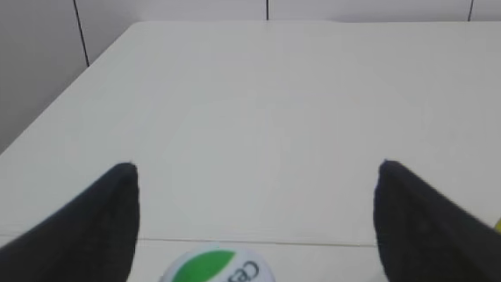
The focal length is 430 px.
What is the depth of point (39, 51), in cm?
95.6
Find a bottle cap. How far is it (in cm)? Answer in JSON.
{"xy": [215, 279], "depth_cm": 11.2}
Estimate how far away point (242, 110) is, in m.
0.559
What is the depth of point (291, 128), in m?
0.516
